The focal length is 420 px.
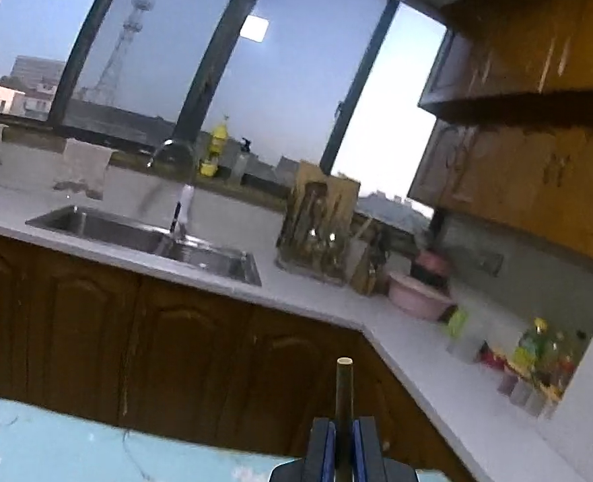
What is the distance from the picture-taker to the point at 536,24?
1081 millimetres

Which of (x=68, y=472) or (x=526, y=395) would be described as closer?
(x=68, y=472)

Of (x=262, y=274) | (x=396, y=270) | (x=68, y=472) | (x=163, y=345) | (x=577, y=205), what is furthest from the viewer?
(x=396, y=270)

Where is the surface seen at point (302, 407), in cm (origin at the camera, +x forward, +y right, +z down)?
(125.2, 1.4, 52.8)

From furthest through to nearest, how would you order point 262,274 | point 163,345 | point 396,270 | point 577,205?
point 396,270 → point 262,274 → point 163,345 → point 577,205

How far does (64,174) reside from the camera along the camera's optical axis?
59.83 inches

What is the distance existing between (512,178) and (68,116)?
1707 mm

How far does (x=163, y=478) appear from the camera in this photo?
17.59 inches

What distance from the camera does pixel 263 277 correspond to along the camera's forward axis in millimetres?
1401

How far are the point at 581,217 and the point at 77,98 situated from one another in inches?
72.78

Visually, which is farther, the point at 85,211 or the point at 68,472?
the point at 85,211

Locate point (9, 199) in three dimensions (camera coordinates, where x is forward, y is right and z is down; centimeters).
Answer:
(130.6, -108.7, -21.5)

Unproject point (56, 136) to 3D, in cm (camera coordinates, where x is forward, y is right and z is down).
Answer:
(151.3, -100.9, -48.3)

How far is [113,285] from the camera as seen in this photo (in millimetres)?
1119

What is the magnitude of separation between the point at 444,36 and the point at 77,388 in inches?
81.41

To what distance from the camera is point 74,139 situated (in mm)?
1543

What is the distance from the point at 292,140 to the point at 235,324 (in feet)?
2.70

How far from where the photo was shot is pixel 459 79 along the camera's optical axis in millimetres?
1478

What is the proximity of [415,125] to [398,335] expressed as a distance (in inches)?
39.22

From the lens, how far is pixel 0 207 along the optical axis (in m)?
1.19

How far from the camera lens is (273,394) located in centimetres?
123.5

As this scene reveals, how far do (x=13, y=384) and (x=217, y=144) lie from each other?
114.0cm

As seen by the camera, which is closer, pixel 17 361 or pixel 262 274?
pixel 17 361
